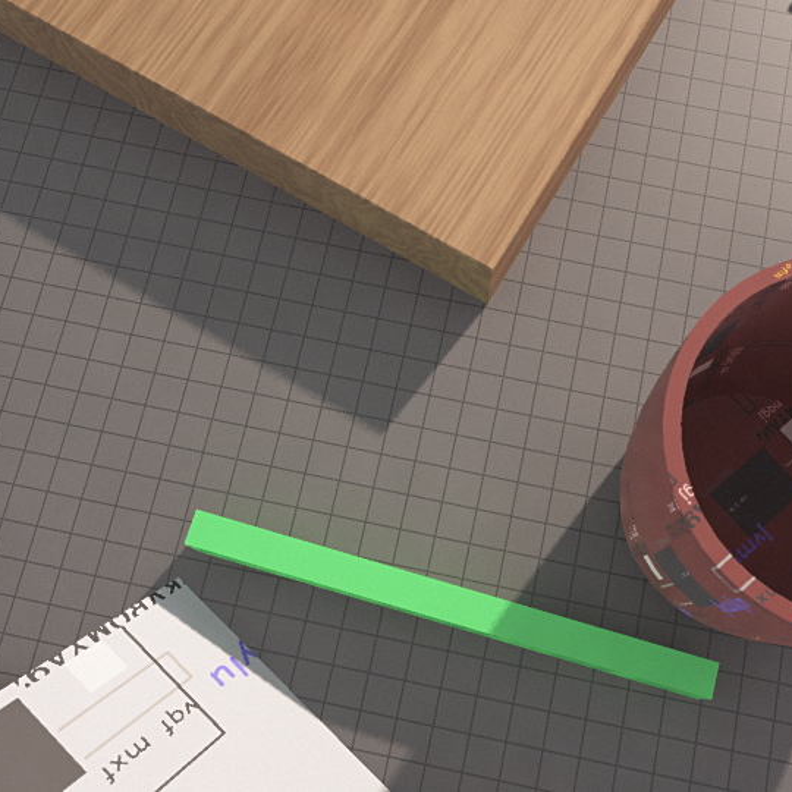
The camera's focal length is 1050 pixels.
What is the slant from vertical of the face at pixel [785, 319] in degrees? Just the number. 2
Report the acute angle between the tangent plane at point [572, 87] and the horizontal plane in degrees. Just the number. 0
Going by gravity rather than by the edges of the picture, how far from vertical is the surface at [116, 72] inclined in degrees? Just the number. 0
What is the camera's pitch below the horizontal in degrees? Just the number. 75
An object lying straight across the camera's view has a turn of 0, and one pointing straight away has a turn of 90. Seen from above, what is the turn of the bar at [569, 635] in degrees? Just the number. 17
